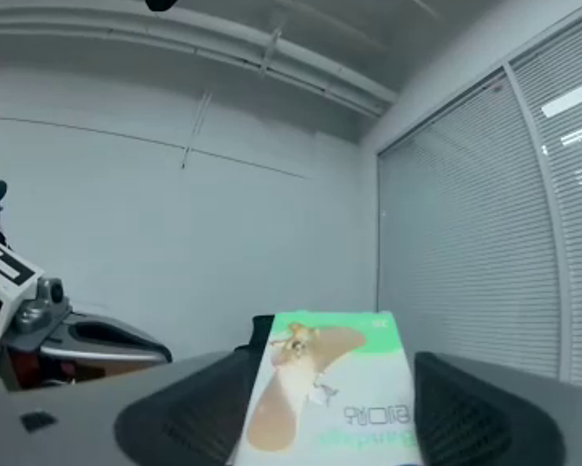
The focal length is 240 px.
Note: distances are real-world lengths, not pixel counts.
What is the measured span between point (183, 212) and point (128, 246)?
378 mm

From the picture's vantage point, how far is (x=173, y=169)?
148.2 cm

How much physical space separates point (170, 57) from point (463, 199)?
7.291ft

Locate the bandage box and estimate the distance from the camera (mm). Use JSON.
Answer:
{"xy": [337, 421], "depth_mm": 85}

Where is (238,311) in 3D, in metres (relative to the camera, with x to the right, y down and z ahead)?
(-0.322, 0.468, 1.435)

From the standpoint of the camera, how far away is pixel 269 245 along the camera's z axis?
1572 mm

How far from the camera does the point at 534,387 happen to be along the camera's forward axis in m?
0.04

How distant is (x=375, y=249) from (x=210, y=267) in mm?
1048

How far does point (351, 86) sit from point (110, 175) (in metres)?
1.69

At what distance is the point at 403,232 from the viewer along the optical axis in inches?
52.57

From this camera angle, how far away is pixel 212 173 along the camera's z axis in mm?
1552

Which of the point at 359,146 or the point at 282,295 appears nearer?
the point at 282,295

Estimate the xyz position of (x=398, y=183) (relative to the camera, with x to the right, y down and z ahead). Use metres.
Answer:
(0.677, -0.318, 1.437)

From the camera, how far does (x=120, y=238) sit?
131.3 centimetres

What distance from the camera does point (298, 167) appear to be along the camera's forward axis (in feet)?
5.73

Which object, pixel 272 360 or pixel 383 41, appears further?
pixel 383 41

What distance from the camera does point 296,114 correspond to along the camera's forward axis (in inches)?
72.50

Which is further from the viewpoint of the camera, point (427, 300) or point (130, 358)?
point (427, 300)
